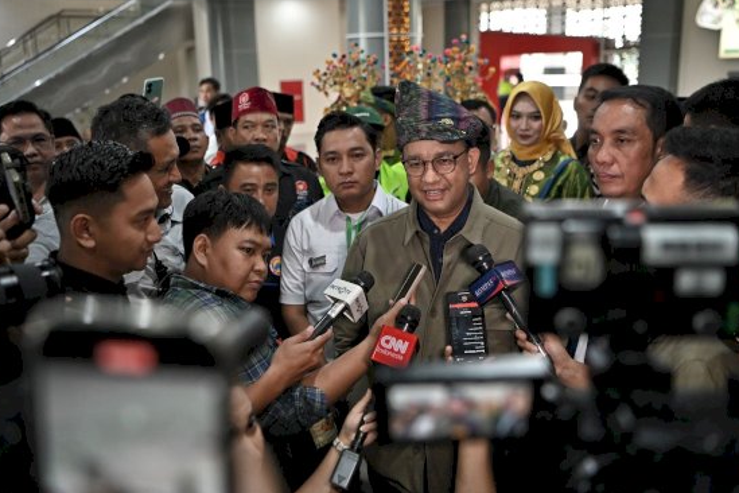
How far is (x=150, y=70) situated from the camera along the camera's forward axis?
11.5m

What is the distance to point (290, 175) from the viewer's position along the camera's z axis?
2.76 meters

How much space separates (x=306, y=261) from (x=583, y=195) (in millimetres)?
1238

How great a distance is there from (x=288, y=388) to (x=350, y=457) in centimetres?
26

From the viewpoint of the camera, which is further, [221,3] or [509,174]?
[221,3]

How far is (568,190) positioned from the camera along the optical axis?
2.68m

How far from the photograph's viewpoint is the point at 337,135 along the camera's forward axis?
7.12 feet

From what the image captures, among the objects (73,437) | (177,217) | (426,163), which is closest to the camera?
(73,437)

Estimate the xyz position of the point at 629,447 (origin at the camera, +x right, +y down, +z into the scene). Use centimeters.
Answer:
(30, 23, 75)

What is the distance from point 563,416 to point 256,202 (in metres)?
0.91

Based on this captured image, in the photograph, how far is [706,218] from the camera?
2.20 ft

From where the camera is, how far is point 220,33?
1060 centimetres

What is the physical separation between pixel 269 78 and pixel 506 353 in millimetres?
10385

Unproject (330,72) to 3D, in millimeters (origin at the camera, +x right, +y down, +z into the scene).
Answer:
(-251, -1118, 4207)

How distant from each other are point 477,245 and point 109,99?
10.2 meters

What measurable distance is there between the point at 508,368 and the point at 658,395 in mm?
221

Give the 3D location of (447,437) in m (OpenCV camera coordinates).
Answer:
(0.08, 0.20, 0.68)

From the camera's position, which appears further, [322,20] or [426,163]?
[322,20]

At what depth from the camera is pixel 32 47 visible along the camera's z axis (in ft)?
32.0

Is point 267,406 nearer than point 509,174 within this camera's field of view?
Yes

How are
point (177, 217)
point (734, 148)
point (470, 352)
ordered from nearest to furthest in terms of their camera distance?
point (734, 148) → point (470, 352) → point (177, 217)

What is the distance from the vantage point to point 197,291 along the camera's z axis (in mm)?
1287

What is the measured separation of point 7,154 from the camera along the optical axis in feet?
3.82
